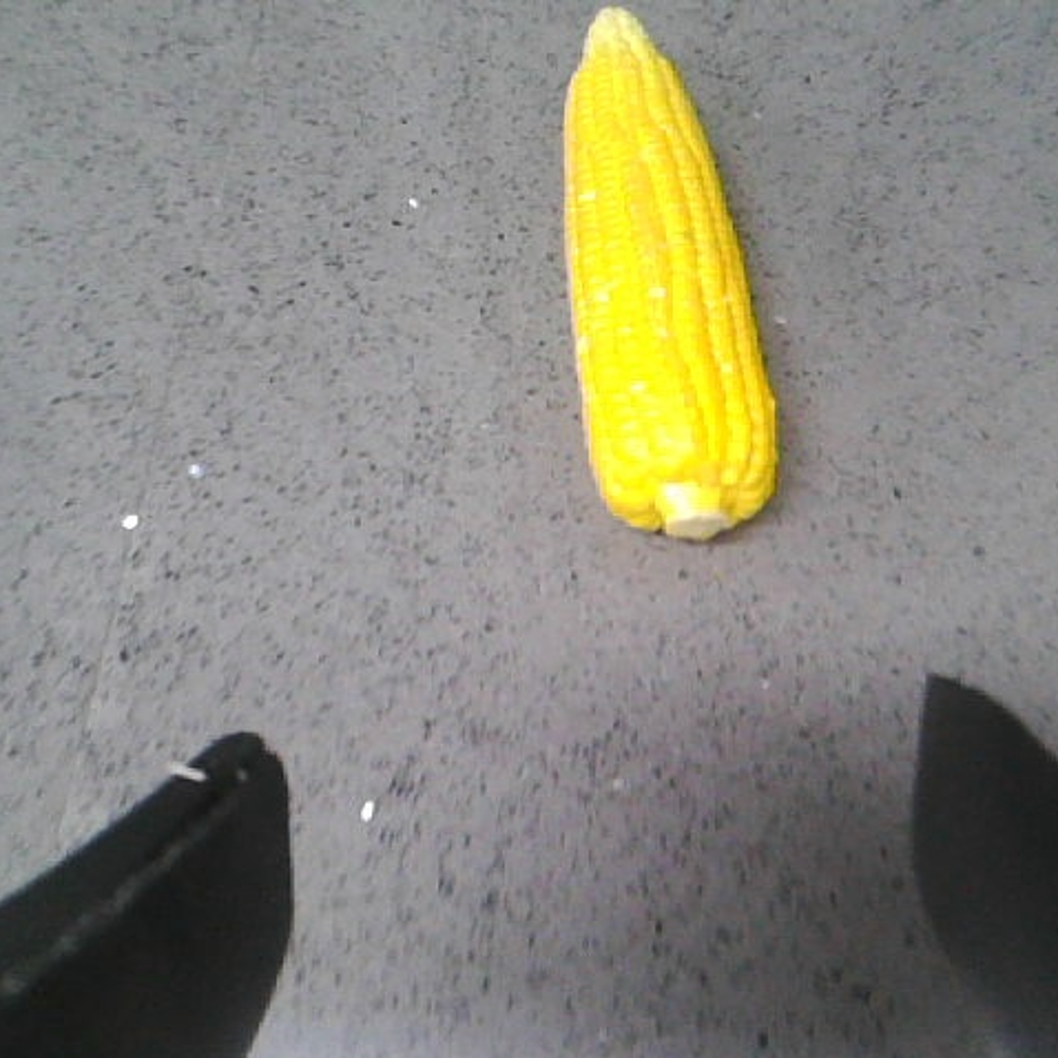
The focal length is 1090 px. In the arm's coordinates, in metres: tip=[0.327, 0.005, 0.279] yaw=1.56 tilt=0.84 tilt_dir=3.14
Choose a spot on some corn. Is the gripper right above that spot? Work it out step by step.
Corn: pixel (676, 397)
Where the gripper would land: (624, 956)
Offset right in the image: about 0.017 m
Offset up in the image: about 0.123 m
Image right, in the arm's axes = (cos(yaw), sin(yaw)) = (cos(1.56), sin(1.56)) = (0.011, 1.000)
Image up, in the arm's axes = (-sin(yaw), cos(yaw)) = (-1.000, 0.011)
Move = offset right * image right + offset up * image up = 0.017 * (0.011, 1.000) + 0.123 * (-1.000, 0.011) = (-0.123, 0.018) m
Goal = tip + move = (0.327, 0.005) + (-0.123, 0.018) = (0.204, 0.023) m
Length of the move = sqrt((-0.123)^2 + 0.018^2) = 0.124 m
Lined up (within 0.02 m)? 0.124 >= 0.02, so no
